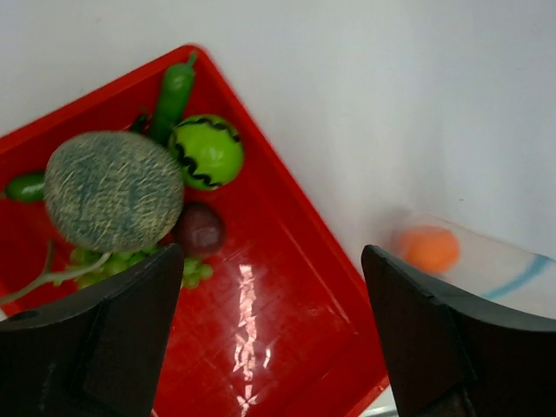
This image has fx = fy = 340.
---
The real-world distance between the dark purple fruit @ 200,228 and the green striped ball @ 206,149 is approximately 0.08 metres.
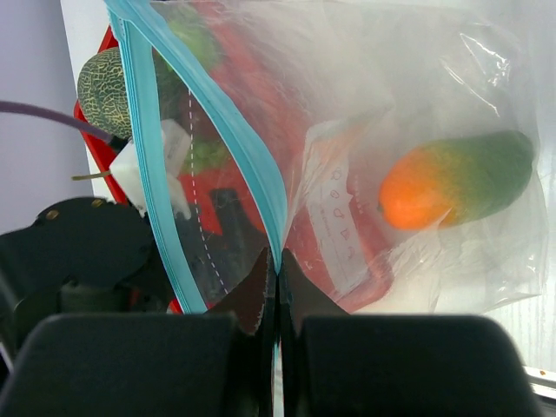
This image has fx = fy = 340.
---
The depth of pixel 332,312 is 0.08 metres.
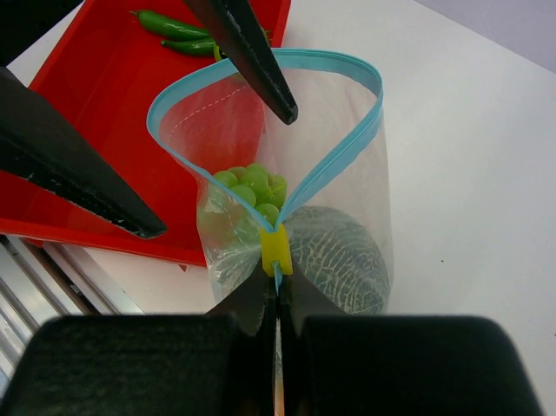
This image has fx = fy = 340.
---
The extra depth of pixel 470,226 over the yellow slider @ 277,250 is 0.32 metres.
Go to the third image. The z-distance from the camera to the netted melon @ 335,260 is 0.20 metres.
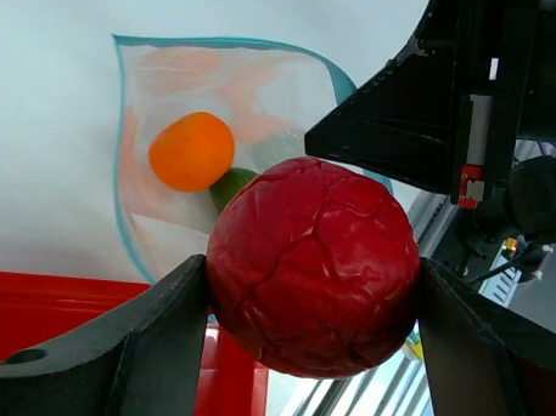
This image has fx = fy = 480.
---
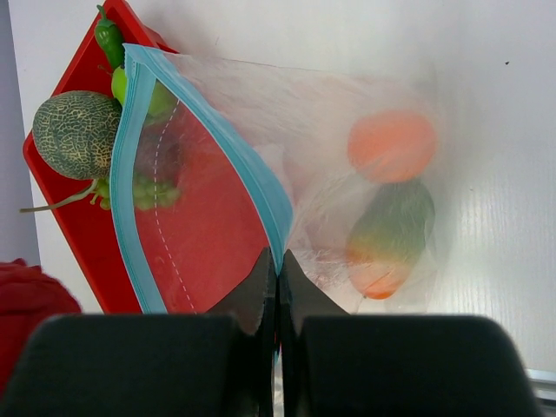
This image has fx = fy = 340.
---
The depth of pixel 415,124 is 0.34 metres.
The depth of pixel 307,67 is 0.38 metres.
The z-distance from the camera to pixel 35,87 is 0.62 metres.
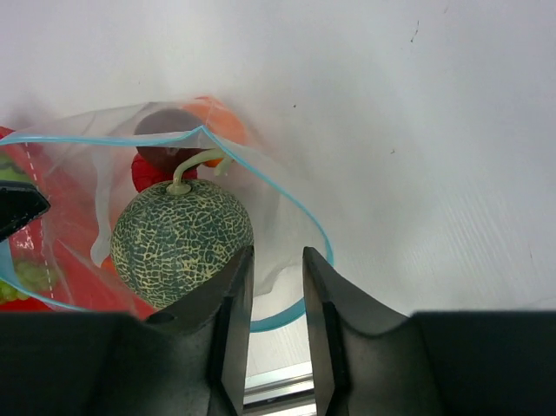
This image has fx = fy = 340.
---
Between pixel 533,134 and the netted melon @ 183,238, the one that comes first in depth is the netted melon @ 183,238.
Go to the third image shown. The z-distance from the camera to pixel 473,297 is 0.40 metres.
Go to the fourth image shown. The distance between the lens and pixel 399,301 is 0.12 metres.
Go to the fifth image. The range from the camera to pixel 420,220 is 0.34 metres.
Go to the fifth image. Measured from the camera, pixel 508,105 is 0.30 metres away.
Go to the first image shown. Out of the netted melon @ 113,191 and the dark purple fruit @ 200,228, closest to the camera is the netted melon.
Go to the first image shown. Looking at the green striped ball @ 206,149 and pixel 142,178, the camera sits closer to pixel 142,178.
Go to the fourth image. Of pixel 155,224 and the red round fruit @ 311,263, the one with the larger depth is pixel 155,224.
